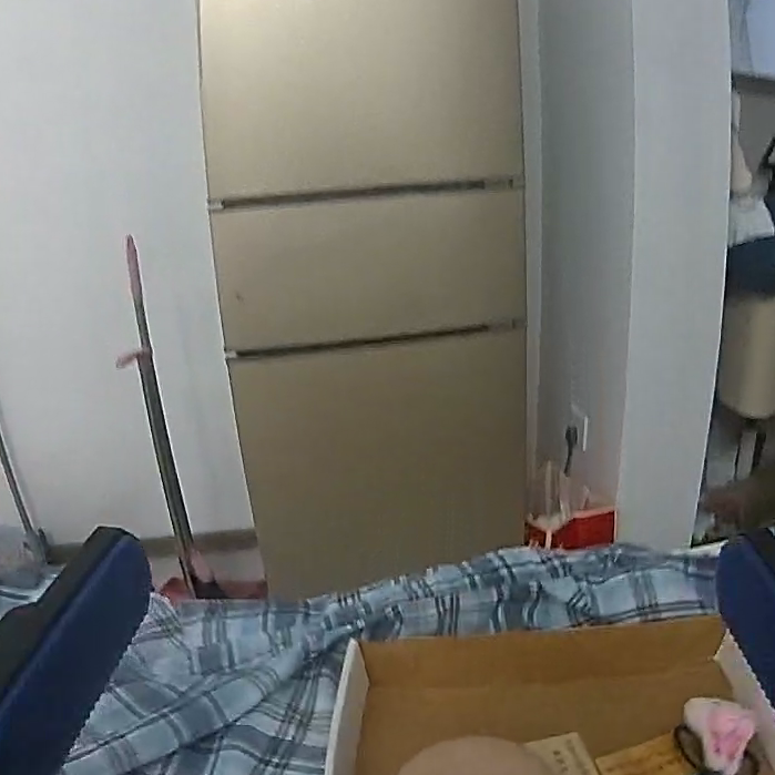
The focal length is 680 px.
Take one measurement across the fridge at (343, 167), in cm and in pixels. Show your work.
Real size: about 51.3 cm
Edges: (207, 174), (522, 158)
Size in the image = sqrt((522 - 207)^2 + (174 - 158)^2) = 315 px
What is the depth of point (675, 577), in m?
0.426
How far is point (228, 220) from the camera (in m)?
1.030
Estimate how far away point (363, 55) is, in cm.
100.6
